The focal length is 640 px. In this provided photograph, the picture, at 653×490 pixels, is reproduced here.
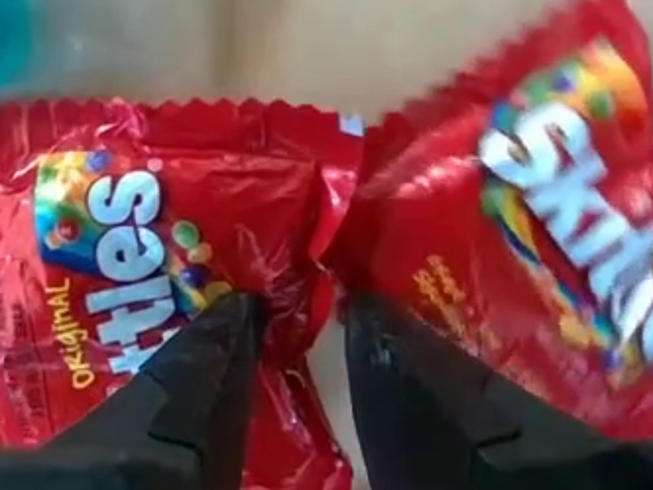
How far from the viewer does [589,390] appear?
0.109 meters

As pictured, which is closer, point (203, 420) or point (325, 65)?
point (203, 420)

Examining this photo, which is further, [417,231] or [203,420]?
[417,231]

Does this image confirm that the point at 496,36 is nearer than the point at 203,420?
No

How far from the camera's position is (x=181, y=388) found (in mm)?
69

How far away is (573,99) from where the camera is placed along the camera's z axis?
0.312ft

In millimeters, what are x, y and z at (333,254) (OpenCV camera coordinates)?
(1, 1, 97)

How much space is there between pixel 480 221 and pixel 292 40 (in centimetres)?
3.8

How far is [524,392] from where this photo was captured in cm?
7.3

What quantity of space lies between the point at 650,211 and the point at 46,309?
0.090 metres

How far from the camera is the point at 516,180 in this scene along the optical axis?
0.316 ft

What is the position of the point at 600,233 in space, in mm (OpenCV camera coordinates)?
(41, -2, 101)

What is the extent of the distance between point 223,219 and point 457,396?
0.125 feet

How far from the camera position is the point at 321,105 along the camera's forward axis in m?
0.092

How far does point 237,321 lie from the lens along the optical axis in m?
0.087

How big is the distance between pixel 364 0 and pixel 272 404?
6.0 cm

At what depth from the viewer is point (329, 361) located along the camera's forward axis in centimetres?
10.9

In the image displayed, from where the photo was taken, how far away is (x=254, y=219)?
3.49 inches

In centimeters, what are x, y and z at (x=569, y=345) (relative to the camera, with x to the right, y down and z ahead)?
(3.8, 1.6, 10.6)

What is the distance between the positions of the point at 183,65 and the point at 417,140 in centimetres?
3.5

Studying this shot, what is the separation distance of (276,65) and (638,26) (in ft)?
0.172
